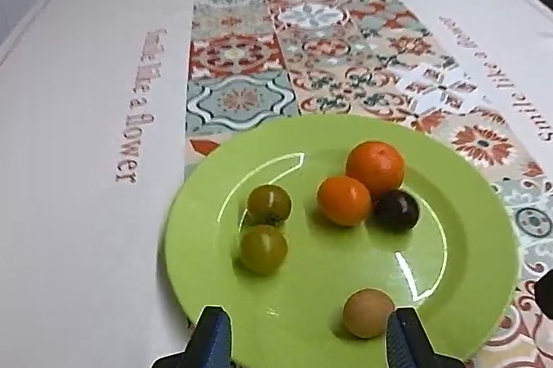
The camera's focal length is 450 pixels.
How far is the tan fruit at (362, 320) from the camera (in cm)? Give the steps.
Real span ≈ 2.7 cm
Edges: (355, 337), (377, 290)
Span in the image = √((377 - 355)² + (337 - 290)²) = 52 px
Distance = focal length · real span / span in the image = 450 · 2.7 / 52 = 23.4 cm
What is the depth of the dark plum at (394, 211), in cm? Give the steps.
Real span ≈ 3.0 cm
Edges: (373, 211), (419, 211)
Span in the image = 419 - 373 = 46 px
Distance = focal length · real span / span in the image = 450 · 3.0 / 46 = 29.3 cm
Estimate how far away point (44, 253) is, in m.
0.274
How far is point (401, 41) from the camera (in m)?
0.498
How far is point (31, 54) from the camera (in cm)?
48.2
